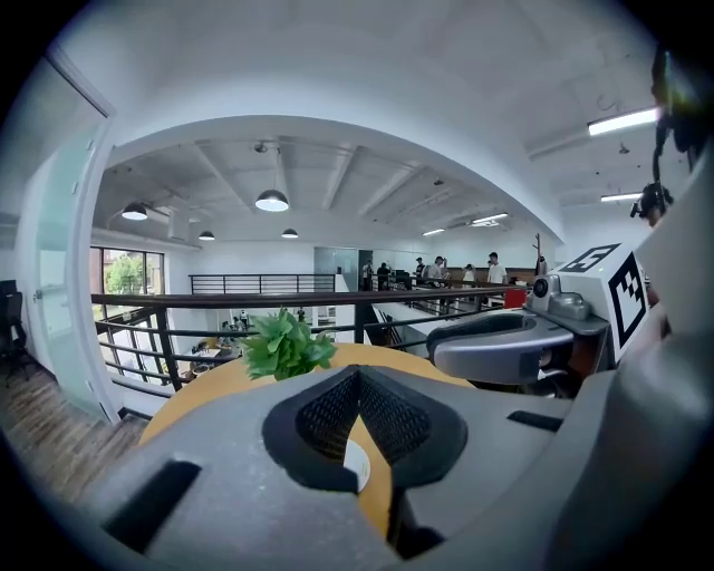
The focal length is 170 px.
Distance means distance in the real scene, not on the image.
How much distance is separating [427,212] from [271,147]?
5.159 m

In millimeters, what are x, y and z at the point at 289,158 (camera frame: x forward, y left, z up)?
(3067, 1448, 2739)

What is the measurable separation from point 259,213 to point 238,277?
2.427 metres

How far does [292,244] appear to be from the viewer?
593.6 cm

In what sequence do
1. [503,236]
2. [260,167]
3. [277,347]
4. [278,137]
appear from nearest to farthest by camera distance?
1. [277,347]
2. [278,137]
3. [260,167]
4. [503,236]

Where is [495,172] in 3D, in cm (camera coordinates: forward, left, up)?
(139.9, -162.4, 129.0)

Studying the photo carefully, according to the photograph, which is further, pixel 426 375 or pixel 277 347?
pixel 426 375

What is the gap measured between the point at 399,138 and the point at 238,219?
6.148 meters

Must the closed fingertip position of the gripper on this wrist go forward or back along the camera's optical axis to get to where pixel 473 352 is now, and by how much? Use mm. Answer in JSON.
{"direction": "back", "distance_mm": 22}

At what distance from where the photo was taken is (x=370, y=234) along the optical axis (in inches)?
256.76

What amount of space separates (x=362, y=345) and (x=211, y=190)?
538.9cm

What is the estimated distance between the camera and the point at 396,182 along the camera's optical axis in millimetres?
3816

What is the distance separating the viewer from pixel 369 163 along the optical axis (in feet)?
11.036

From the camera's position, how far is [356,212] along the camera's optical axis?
6.089 m

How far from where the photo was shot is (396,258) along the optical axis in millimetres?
6673

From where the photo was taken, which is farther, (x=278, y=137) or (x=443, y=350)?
(x=278, y=137)

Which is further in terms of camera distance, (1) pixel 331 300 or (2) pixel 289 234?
(2) pixel 289 234

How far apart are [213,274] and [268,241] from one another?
2.396 meters

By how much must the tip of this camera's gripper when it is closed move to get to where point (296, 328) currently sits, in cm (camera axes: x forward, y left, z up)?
(33.9, 17.4, -7.3)

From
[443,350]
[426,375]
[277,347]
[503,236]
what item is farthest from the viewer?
[503,236]

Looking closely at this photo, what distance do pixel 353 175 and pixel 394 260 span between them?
3.701 metres

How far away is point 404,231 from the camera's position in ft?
22.110

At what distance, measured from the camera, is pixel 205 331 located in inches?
32.19

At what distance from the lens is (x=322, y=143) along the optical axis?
6.744ft

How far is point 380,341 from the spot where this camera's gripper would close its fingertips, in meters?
4.153

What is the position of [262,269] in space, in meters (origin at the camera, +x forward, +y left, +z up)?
(5.696, 3.388, 0.514)

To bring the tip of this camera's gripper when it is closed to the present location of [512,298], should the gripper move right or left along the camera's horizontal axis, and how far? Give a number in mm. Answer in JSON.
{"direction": "right", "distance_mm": 1193}
